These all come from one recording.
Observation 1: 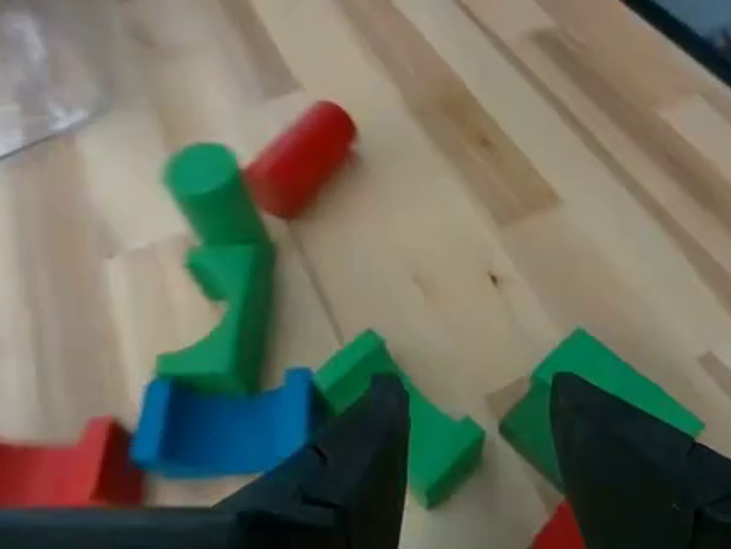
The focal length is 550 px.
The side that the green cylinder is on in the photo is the left.
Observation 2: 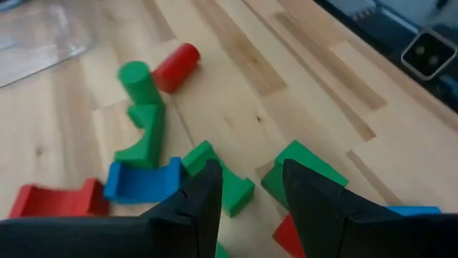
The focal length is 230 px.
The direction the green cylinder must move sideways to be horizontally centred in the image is right.
